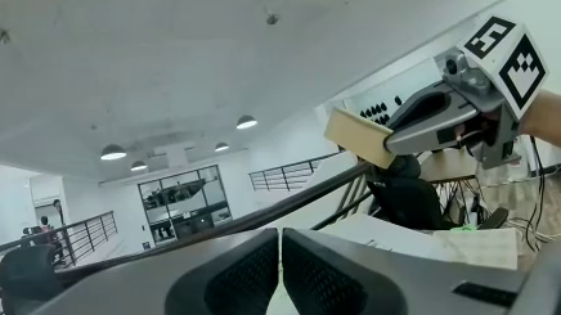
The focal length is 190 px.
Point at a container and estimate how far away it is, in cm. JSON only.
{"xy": [357, 138], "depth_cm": 23.5}
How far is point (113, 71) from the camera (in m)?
2.738
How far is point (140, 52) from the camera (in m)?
2.697
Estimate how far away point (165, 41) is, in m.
2.753
